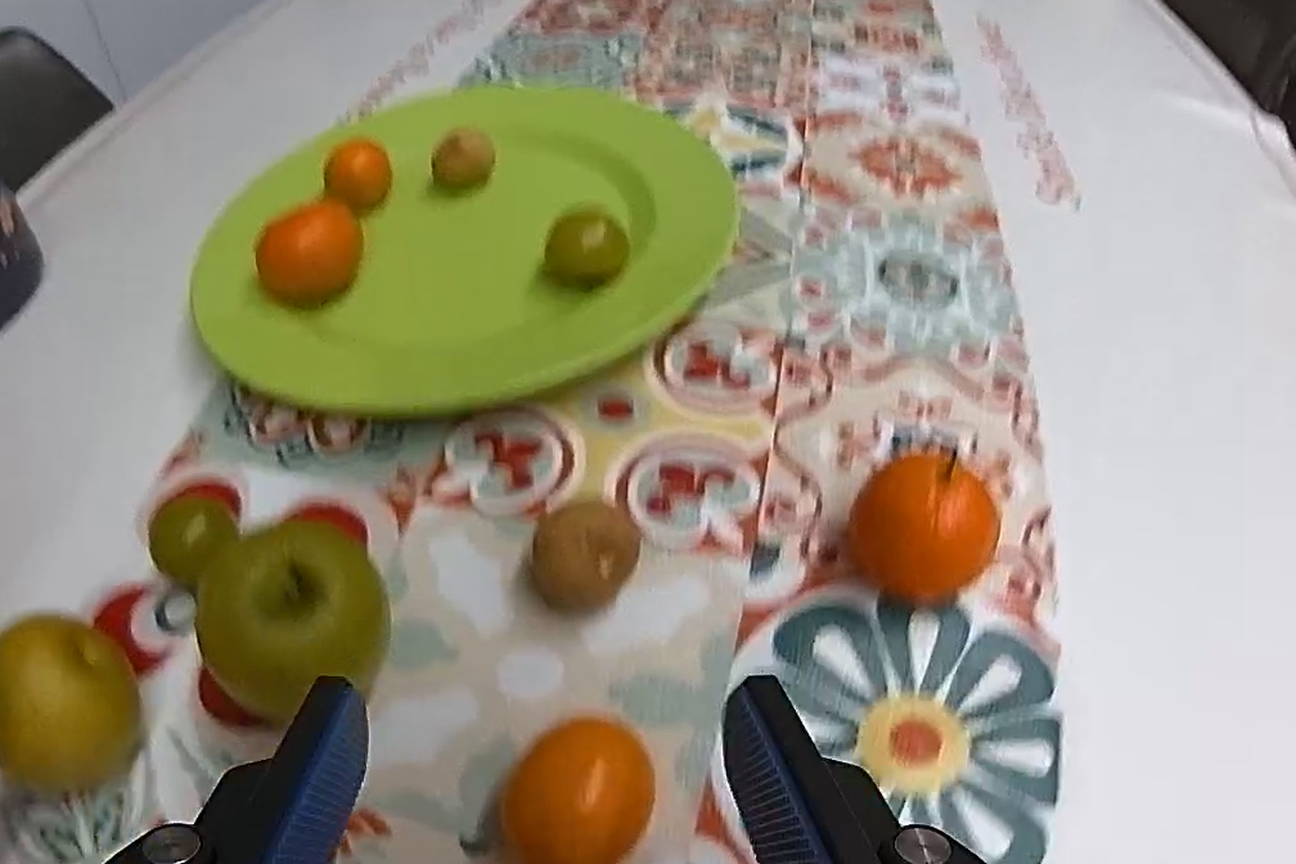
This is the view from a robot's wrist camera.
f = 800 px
Were the photo reflected across its horizontal midline, where would the yellow pear end up, right or left? Format: JSON
Answer:
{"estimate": "left"}
If this photo were printed on thin paper and held up to a light, would the kiwi look to the left or right of the yellow pear when seen from the front? Format: JSON
Answer:
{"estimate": "right"}
Turn this picture through a full turn: is the green apple then on the left or right of it? Format: JSON
Answer:
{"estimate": "left"}
Would the centre of the photo get closer to the green apple if the green apple were nudged slightly rightward? Format: JSON
Answer:
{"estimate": "yes"}
If the green plate located at (406, 354) were pushed a little toward the left edge of the frame, would it get farther from the centre? Format: JSON
Answer:
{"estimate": "yes"}
